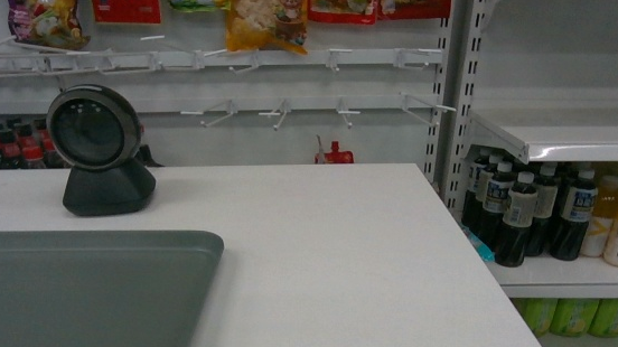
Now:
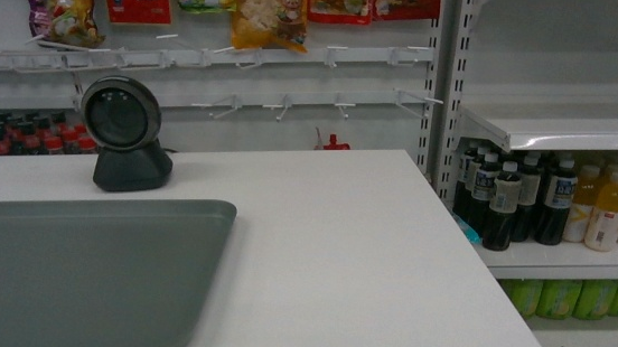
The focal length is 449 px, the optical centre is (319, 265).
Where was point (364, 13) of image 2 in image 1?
[369, 12]
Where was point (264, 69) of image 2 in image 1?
[262, 72]
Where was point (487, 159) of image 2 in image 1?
[500, 168]
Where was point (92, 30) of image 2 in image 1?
[76, 30]
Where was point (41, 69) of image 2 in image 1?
[22, 73]
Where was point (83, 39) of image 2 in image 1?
[66, 40]
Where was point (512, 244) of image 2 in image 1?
[526, 259]
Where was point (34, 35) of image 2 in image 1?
[12, 35]
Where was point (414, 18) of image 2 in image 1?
[423, 17]
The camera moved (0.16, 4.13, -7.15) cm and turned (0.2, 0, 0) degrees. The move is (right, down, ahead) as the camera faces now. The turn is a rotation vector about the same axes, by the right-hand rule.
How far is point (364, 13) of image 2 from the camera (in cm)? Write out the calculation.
Match in image 1: (369, 12)
Lens distortion: small
Corrected for the turn = (369, 12) rotated by (-0.2, 0, 0) degrees = (369, 14)
Parallax in x = 369 - 364 = 5 px, too small to triangulate
Estimated depth ≈ 103.9 cm
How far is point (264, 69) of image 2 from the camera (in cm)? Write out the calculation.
Match in image 1: (262, 72)
Lens distortion: small
Corrected for the turn = (262, 72) rotated by (-0.2, 0, 0) degrees = (262, 74)
Parallax in y = 74 - 69 = 5 px, too small to triangulate
Estimated depth ≈ 111.8 cm
